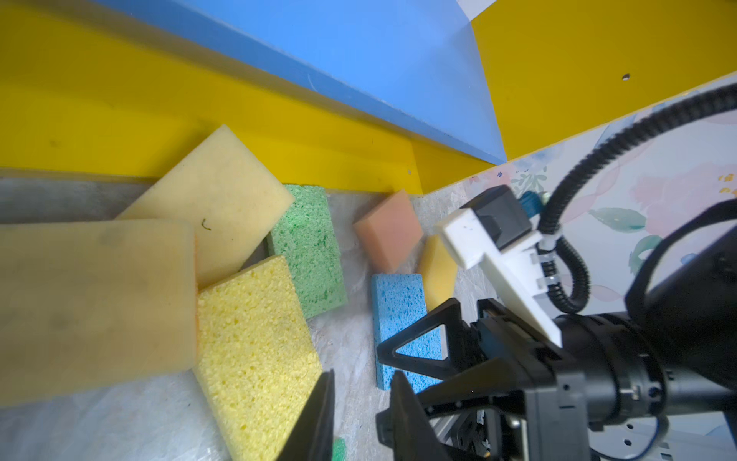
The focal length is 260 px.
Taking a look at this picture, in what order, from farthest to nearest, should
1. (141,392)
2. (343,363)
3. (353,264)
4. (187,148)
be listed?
(353,264), (343,363), (187,148), (141,392)

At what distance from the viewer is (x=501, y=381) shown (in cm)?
12.9

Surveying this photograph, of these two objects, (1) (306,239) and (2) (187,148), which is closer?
(2) (187,148)

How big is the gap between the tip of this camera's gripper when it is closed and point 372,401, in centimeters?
22.2

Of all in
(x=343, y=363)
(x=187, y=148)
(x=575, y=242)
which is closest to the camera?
(x=187, y=148)

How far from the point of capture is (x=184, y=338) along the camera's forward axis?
0.436ft

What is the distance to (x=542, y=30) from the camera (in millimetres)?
319

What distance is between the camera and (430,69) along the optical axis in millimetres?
218

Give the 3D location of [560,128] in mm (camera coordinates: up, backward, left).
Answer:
(125, -318, -245)

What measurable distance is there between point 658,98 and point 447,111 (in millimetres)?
232

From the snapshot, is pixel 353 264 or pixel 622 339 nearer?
pixel 622 339

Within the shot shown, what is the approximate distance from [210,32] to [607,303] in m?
0.774

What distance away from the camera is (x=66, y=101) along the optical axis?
0.491 feet

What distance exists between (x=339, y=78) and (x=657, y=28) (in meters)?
0.359

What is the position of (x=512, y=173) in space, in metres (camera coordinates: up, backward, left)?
(0.156, -0.675, -0.393)

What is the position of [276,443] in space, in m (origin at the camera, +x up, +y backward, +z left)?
(-0.132, -0.177, 0.059)

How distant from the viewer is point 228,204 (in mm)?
179

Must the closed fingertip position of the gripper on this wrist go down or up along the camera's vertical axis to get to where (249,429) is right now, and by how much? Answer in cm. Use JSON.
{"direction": "down", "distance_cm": 6.5}

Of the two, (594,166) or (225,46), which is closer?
(225,46)

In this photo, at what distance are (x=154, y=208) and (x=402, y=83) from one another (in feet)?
0.561

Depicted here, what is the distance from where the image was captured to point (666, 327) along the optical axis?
0.138 meters

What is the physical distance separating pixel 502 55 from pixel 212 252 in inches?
16.32

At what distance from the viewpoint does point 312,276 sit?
0.238 metres

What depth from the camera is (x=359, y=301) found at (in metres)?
0.300

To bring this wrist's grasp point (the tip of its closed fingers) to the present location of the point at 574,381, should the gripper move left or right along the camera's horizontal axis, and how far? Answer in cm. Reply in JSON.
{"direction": "right", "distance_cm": 10.4}

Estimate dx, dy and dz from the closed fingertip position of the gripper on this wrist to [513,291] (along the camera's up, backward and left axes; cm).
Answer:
(2.2, -5.5, -8.8)

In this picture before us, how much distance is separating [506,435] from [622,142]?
14.9cm
